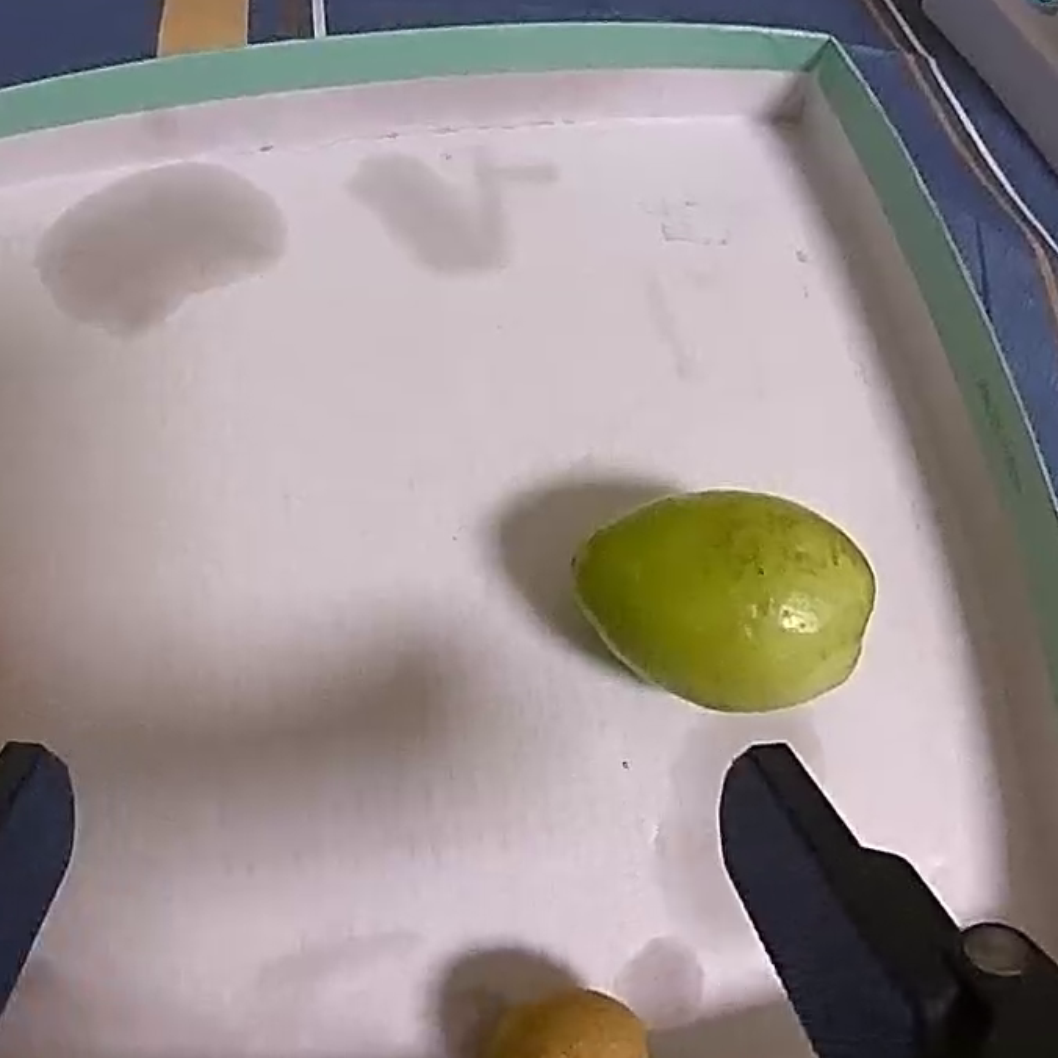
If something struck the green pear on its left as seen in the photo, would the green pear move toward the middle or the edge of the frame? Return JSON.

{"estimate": "the edge"}

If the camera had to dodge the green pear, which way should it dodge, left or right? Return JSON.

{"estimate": "left"}

